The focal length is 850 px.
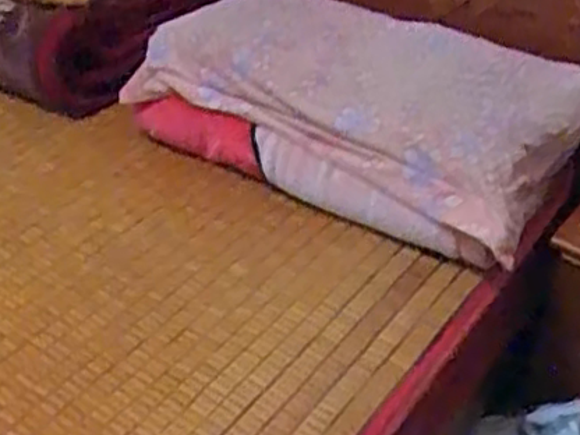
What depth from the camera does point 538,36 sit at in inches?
72.26

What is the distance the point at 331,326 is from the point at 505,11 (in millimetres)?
889

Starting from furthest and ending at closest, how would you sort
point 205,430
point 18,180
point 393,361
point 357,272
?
1. point 18,180
2. point 357,272
3. point 393,361
4. point 205,430

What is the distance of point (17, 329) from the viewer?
4.037ft

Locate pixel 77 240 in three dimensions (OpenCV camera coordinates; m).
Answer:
(-0.357, 0.039, 1.426)

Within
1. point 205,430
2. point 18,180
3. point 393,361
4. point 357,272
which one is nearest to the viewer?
point 205,430

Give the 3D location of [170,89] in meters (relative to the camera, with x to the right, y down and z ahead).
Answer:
(-0.217, -0.232, 1.553)

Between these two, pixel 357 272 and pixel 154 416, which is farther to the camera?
pixel 357 272

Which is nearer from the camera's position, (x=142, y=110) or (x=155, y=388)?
(x=155, y=388)

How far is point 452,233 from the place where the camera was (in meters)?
1.309

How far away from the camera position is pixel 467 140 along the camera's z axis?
4.352 ft

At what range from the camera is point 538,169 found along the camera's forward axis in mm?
1370

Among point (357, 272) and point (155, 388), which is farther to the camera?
point (357, 272)

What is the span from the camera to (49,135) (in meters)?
1.669

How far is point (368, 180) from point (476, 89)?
0.752 feet

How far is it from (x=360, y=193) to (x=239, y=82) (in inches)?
12.21

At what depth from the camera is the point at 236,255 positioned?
135.3 centimetres

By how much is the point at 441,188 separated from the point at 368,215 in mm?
146

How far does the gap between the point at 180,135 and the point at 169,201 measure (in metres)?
0.139

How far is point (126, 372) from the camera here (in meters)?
1.162

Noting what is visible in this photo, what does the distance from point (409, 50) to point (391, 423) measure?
2.103ft

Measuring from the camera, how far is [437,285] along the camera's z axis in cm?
133.5

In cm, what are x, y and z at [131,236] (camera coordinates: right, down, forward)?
(-26.4, 3.1, 142.2)
